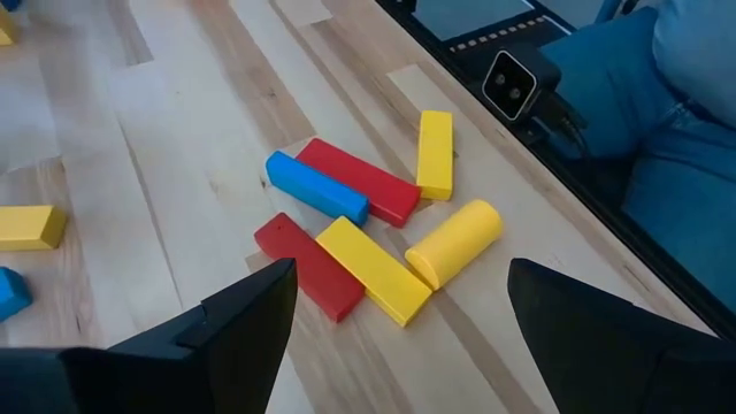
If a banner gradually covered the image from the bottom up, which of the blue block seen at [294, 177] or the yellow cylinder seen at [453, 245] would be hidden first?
the yellow cylinder
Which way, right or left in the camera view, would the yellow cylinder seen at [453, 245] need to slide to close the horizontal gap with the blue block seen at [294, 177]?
left
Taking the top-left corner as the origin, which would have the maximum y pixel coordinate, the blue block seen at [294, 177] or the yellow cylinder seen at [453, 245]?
the yellow cylinder
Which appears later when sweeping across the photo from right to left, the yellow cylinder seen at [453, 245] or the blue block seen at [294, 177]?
the blue block
